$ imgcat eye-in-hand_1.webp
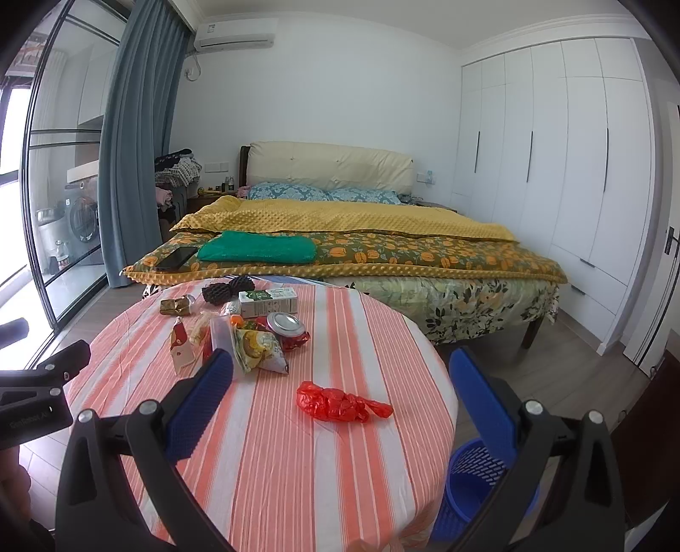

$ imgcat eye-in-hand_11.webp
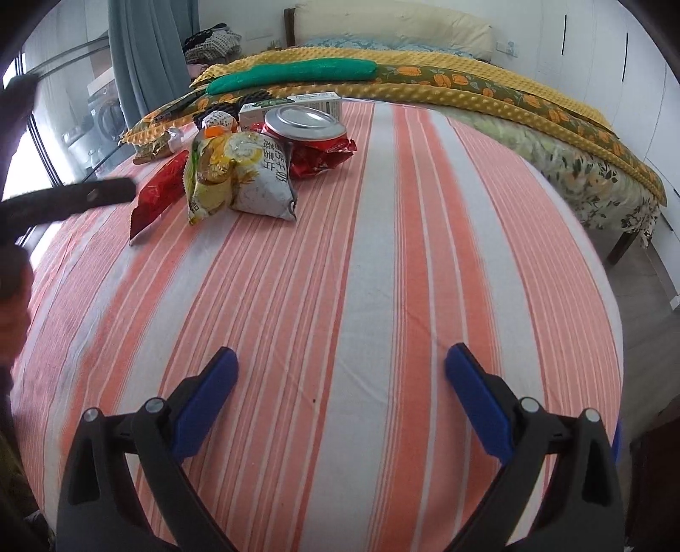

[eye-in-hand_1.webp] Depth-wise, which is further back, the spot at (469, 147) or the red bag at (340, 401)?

The spot at (469, 147).

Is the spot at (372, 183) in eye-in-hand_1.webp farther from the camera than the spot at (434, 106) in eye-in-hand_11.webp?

Yes.

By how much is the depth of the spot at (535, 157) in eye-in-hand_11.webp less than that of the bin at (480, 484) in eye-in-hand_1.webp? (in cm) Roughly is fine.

7 centimetres.

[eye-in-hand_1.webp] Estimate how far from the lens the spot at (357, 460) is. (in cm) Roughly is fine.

26 centimetres.

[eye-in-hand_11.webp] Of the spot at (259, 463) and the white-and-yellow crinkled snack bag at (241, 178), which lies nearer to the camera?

The spot at (259, 463).

